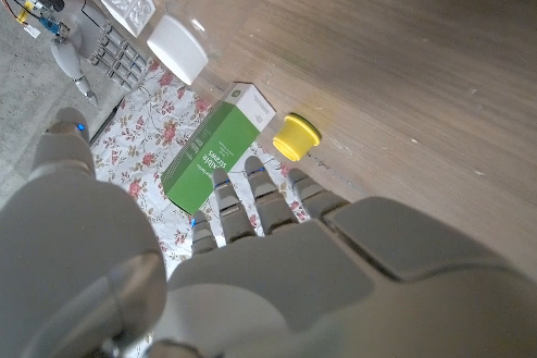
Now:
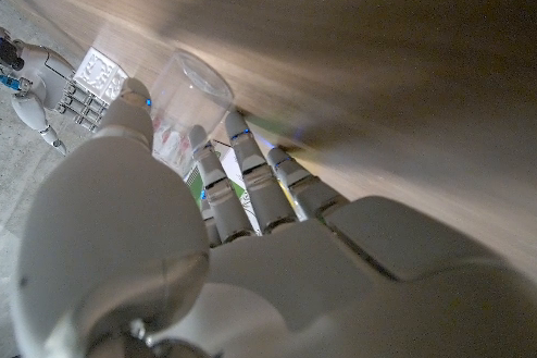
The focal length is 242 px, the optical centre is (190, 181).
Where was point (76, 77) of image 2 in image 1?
out of view
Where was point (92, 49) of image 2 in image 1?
out of view
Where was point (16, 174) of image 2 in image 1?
[28, 116]
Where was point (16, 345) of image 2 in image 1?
hidden
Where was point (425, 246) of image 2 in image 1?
on the gripper
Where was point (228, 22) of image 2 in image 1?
out of view
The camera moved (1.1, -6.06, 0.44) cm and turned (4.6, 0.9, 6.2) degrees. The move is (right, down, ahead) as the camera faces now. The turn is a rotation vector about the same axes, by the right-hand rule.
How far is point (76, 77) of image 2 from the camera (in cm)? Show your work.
In image 1: out of view, so can't triangulate
Depth by eye ≈ 36.6 cm
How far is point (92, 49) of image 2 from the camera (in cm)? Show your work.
In image 1: out of view, so can't triangulate
Depth by eye ≈ 36.1 cm
